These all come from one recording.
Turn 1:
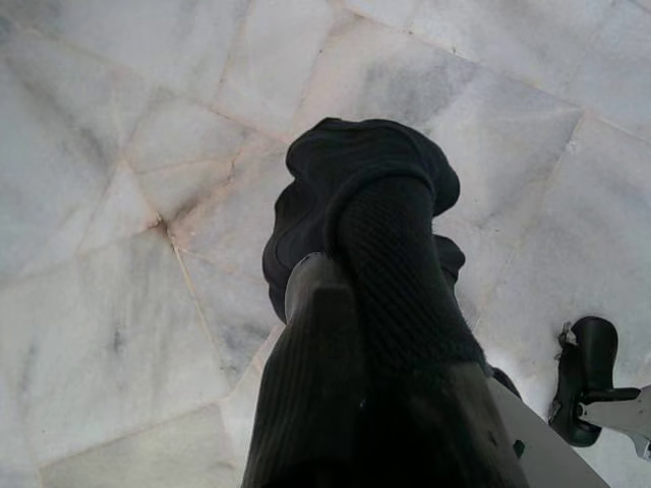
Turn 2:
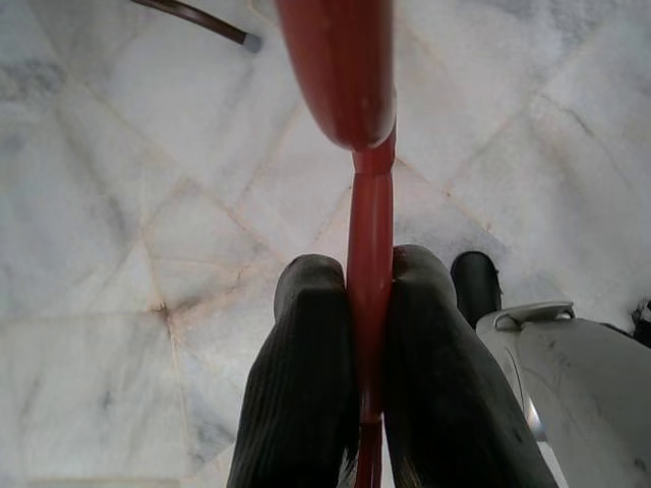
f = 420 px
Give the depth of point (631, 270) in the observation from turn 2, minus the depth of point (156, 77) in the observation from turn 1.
-12.2 cm.
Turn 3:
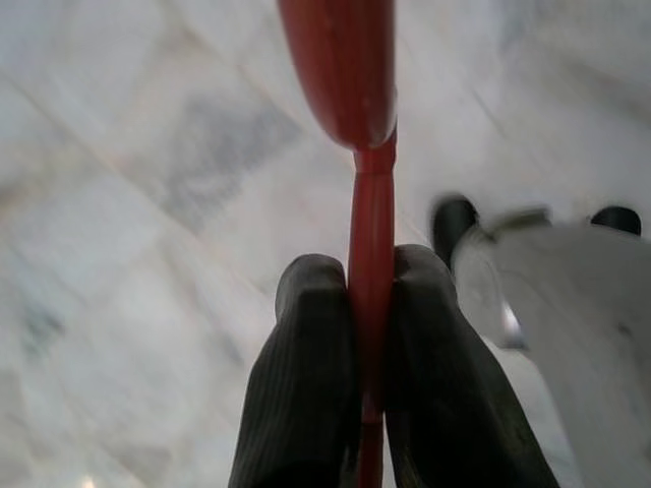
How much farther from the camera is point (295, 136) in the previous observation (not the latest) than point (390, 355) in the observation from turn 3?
59.8 cm.
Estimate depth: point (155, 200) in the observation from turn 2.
72.9 cm.
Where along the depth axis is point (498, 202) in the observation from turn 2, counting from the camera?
61.7 cm.
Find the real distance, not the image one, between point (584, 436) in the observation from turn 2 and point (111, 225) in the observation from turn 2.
77.3 cm.
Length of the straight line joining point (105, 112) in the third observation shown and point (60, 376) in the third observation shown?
47.8 cm.
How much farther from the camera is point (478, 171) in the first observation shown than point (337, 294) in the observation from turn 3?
58.2 cm.
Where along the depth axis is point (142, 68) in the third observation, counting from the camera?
63.3 cm.
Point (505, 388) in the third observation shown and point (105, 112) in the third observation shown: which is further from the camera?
Point (105, 112) in the third observation shown.
